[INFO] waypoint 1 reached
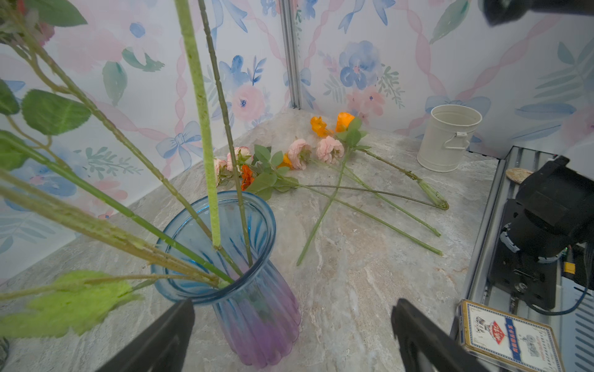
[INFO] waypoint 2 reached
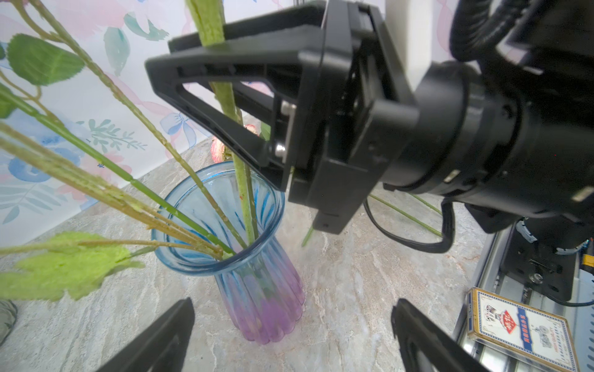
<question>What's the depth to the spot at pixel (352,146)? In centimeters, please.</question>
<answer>7.3cm.</answer>
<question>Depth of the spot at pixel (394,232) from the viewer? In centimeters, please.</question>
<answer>37.5cm.</answer>
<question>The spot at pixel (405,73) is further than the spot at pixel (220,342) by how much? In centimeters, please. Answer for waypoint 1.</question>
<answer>29.1cm.</answer>
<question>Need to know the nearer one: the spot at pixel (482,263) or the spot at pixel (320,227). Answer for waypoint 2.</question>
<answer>The spot at pixel (320,227).</answer>
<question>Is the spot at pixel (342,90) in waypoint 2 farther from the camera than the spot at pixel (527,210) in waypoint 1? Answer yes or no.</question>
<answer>No.</answer>
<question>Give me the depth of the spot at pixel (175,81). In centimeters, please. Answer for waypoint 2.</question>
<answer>9.8cm.</answer>
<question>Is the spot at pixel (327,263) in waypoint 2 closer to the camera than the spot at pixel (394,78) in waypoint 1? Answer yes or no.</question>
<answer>Yes.</answer>
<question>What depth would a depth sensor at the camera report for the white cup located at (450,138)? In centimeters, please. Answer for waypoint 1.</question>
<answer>44.5cm.</answer>
